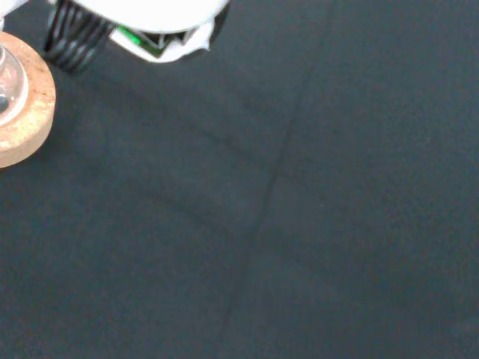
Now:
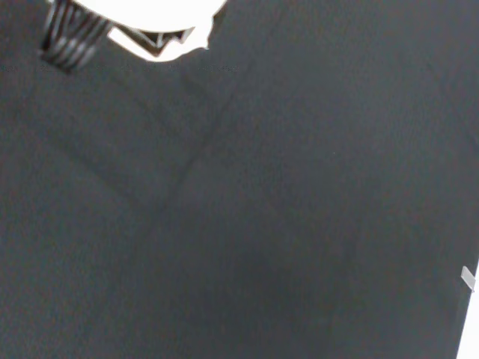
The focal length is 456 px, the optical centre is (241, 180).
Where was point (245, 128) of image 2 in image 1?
[321, 135]
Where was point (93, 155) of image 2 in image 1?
[175, 193]
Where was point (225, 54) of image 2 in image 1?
[281, 69]
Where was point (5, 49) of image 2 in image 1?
[75, 115]
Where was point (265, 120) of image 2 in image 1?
[340, 123]
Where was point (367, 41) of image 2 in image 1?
[429, 19]
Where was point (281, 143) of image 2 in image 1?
[364, 142]
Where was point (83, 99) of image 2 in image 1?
[154, 143]
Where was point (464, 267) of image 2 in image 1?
out of view
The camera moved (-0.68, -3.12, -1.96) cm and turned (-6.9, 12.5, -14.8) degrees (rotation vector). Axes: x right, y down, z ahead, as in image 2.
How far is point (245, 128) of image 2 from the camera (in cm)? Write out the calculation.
Match in image 1: (321, 135)
Lens distortion: small
Corrected for the turn = (321, 135) rotated by (6.9, -12.5, 14.8) degrees = (238, 90)
Disparity in y = 90 - 128 = -38 px
Pixels from centre = 90 - 180 = -90 px
Depth = (focal length · move down - pixels from centre · move ahead) / disparity = (456 · (-3.12) - (-90) · (-1.96)) / (-38) = (-1422.72 - 176.4) / (-38) = -1599.12 / (-38) = 42.1 cm
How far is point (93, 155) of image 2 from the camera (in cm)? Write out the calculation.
Match in image 1: (175, 193)
Lens distortion: small
Corrected for the turn = (175, 193) rotated by (6.9, -12.5, 14.8) degrees = (75, 106)
Disparity in y = 106 - 155 = -49 px
Pixels from centre = 106 - 180 = -74 px
Depth = (focal length · move down - pixels from centre · move ahead) / disparity = (456 · (-3.12) - (-74) · (-1.96)) / (-49) = (-1422.72 - 145.04) / (-49) = -1567.76 / (-49) = 32.0 cm
